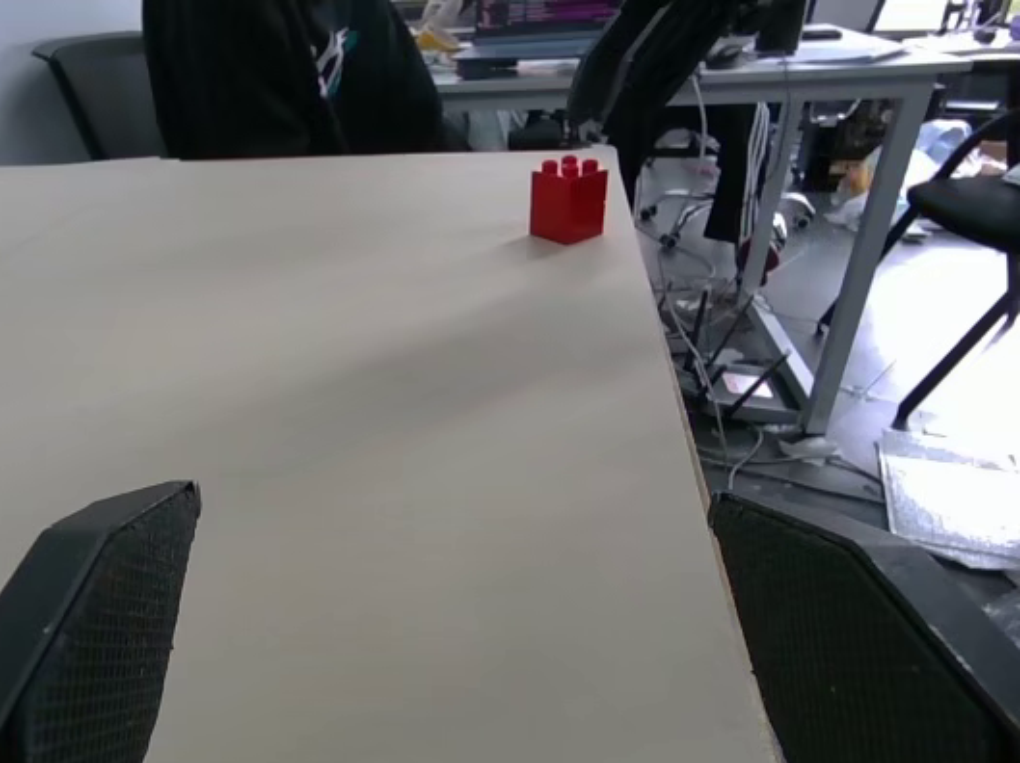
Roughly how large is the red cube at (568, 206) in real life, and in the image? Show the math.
True size: about 5.1 cm
Edges: (568, 155), (568, 243)
Size in the image = 243 - 155 = 88 px
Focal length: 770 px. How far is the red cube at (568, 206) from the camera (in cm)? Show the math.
Depth = focal length * true size / size in the image = 770 * 5.1 / 88 = 44.6 cm
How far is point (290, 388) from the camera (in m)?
0.32
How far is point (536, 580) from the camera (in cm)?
20.6
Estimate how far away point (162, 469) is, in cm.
26.9
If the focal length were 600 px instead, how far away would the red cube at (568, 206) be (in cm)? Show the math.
Depth = focal length * true size / size in the image = 600 * 5.1 / 88 = 34.8 cm
